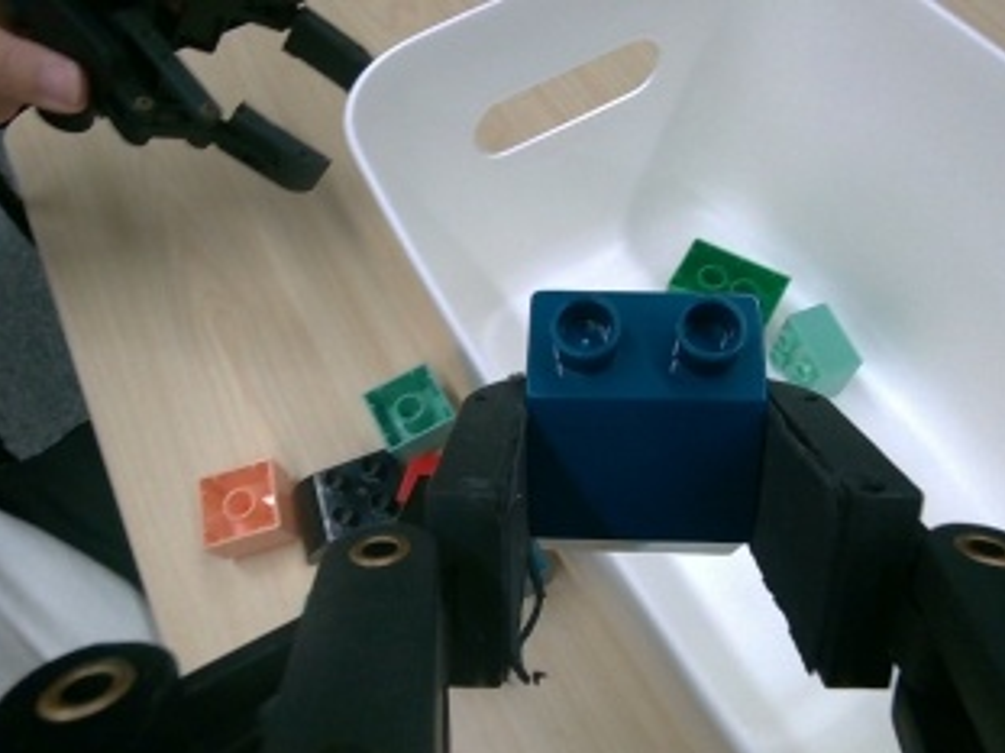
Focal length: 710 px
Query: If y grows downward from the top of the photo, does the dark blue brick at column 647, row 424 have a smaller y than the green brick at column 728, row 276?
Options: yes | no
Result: no
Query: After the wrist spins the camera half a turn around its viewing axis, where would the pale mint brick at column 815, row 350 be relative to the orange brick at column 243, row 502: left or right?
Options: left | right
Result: left
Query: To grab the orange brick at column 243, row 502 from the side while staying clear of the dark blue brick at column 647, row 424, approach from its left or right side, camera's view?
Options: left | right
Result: left
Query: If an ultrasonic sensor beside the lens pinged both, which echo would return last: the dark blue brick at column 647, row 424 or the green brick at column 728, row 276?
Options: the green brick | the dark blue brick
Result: the green brick
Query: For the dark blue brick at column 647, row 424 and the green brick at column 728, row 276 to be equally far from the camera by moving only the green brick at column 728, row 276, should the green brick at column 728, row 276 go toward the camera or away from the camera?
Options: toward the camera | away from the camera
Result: toward the camera
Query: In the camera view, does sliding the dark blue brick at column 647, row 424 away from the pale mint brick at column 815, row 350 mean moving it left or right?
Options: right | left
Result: left
